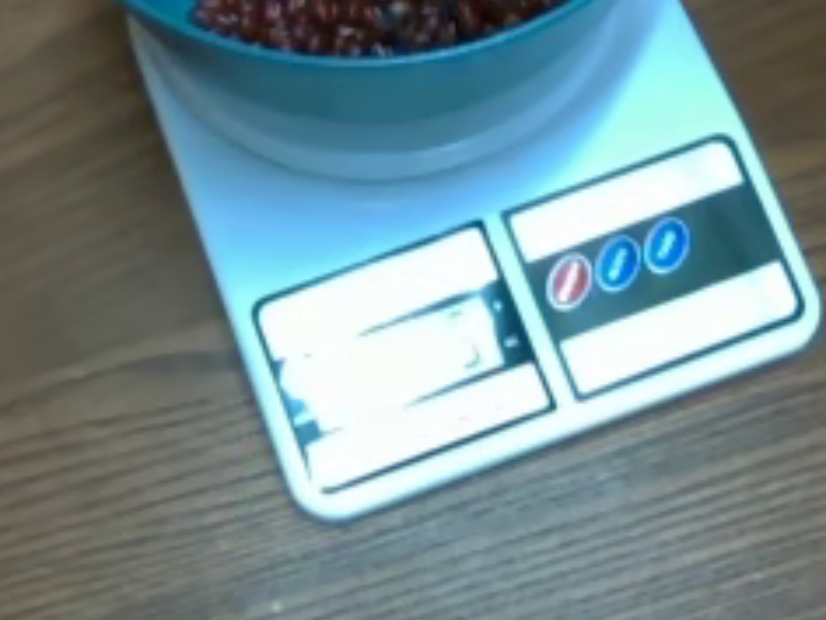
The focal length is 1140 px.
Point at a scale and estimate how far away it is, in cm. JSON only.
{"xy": [498, 281], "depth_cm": 30.7}
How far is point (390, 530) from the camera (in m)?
0.310
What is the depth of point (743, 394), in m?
0.315
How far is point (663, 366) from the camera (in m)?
0.304
